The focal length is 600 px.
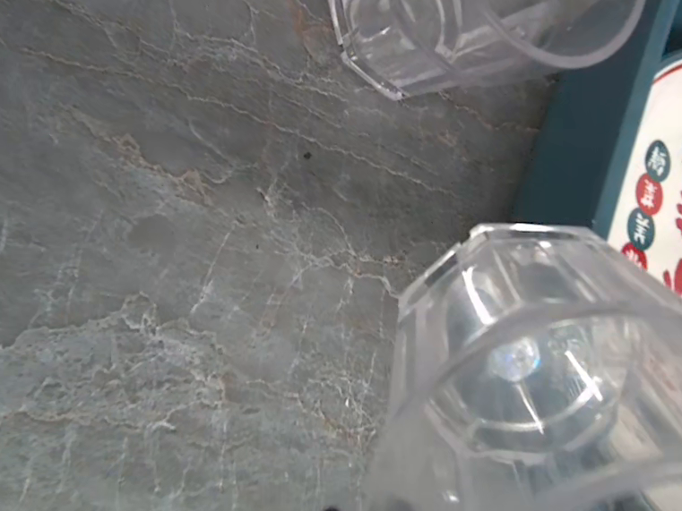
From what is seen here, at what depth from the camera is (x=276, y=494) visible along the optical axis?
0.226m

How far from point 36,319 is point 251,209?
0.075 meters

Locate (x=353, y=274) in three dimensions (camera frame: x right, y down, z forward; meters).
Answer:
(0.005, 0.006, 0.238)

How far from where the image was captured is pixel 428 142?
0.825ft

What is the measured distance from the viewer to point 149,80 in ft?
0.671

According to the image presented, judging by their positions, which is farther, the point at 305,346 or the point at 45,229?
the point at 305,346

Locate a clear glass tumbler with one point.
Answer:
(633, 436)

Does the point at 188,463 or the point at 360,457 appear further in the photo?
the point at 360,457

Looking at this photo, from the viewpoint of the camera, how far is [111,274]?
0.201 metres

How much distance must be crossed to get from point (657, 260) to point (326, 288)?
6.16 inches

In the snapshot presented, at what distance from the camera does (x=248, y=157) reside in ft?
0.721

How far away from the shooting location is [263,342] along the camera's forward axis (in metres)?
0.223

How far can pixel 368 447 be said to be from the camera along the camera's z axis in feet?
0.793

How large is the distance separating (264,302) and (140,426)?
5.5 cm

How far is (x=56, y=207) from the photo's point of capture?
0.635ft

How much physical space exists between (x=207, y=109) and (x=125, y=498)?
0.403 ft

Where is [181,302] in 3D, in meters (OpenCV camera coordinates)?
(-0.054, 0.014, 0.211)

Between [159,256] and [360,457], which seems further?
[360,457]
